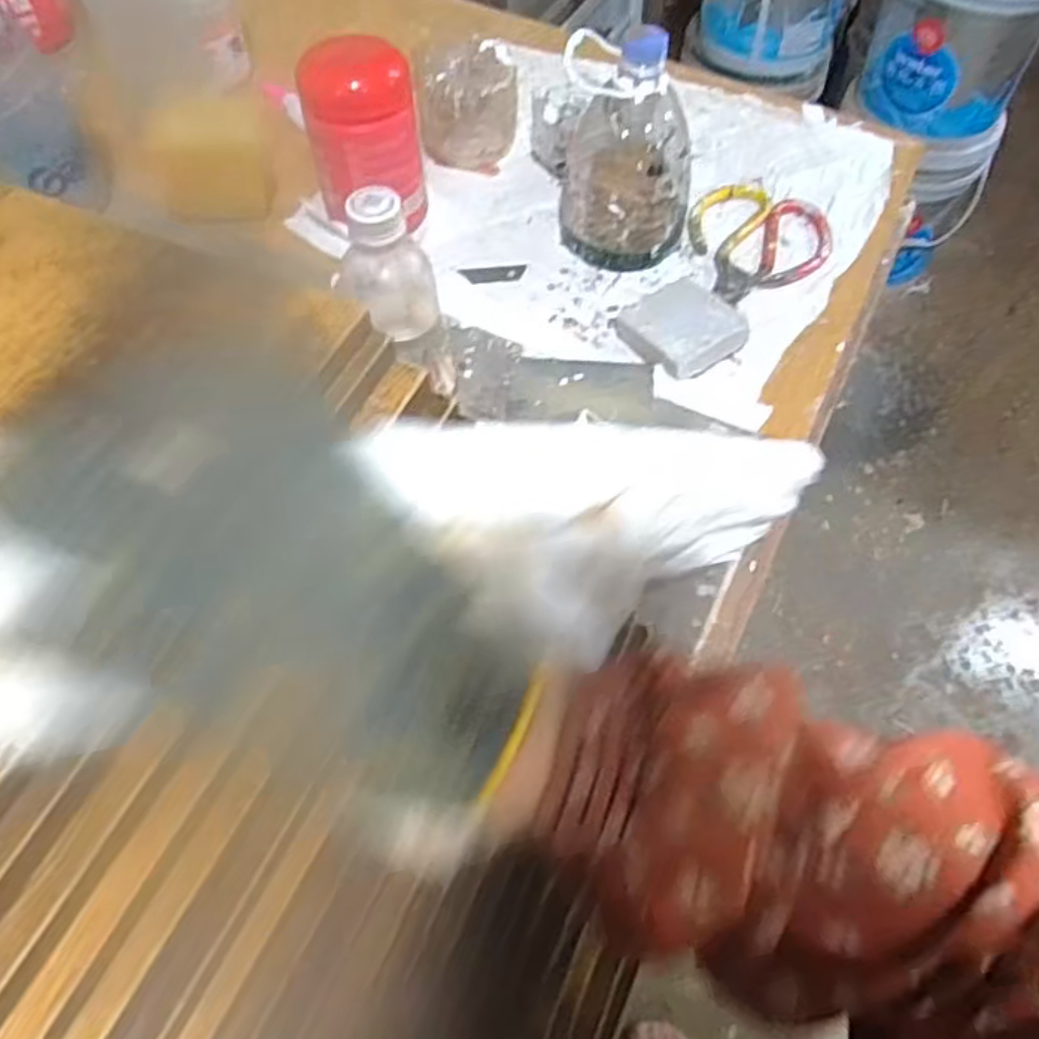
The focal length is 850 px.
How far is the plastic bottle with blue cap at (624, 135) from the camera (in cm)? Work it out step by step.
Edge pixels: (639, 25), (619, 272)
Actual size ≈ 18.9 cm
Apparent size = √((639 − 619)² + (272 − 25)²) = 248 px
Distance = focal length × actual size / apparent size = 850 × 18.9 / 248 = 64.8 cm
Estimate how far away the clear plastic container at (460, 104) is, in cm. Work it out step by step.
Edge pixels: (475, 35), (475, 173)
Actual size ≈ 11.8 cm
Apparent size = 173 − 35 = 138 px
Distance = focal length × actual size / apparent size = 850 × 11.8 / 138 = 72.7 cm
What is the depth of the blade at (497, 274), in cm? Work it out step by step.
Edge pixels: (458, 274), (527, 268)
Actual size ≈ 5.4 cm
Apparent size = √((527 − 458)² + (274 − 268)²) = 69 px
Distance = focal length × actual size / apparent size = 850 × 5.4 / 69 = 66.5 cm
